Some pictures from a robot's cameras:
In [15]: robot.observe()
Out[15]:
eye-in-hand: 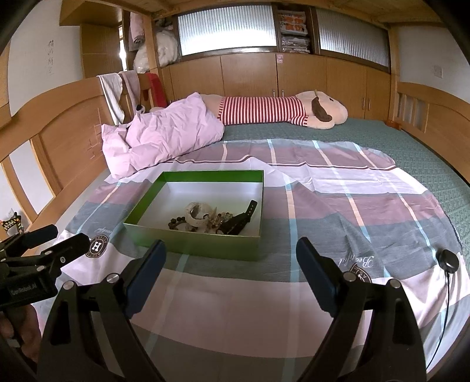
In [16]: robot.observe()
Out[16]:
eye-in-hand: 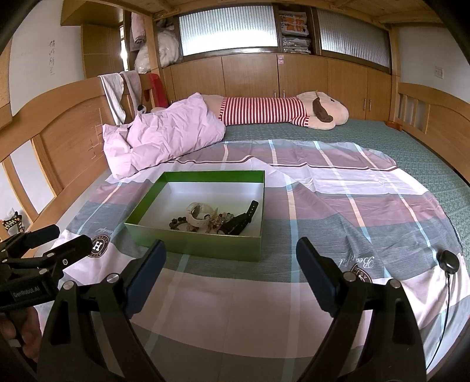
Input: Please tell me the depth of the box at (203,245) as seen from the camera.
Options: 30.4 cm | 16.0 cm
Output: 30.4 cm
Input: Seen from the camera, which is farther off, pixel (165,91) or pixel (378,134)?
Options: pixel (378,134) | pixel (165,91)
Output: pixel (165,91)
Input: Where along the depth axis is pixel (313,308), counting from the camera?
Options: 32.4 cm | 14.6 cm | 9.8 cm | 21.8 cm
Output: 21.8 cm
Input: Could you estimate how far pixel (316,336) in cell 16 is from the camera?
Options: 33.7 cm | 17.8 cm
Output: 17.8 cm
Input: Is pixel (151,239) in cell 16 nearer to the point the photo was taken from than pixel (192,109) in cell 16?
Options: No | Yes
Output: Yes
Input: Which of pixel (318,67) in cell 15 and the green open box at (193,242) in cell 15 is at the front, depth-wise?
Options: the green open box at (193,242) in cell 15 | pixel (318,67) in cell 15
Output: the green open box at (193,242) in cell 15
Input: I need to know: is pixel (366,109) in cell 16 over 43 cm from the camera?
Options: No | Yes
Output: Yes
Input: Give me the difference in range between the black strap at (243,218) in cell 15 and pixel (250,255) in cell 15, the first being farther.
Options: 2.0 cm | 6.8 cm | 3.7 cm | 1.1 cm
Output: 6.8 cm
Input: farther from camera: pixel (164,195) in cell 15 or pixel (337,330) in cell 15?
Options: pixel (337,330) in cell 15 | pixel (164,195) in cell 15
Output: pixel (164,195) in cell 15
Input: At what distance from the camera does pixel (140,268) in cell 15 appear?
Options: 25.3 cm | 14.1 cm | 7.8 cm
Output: 7.8 cm
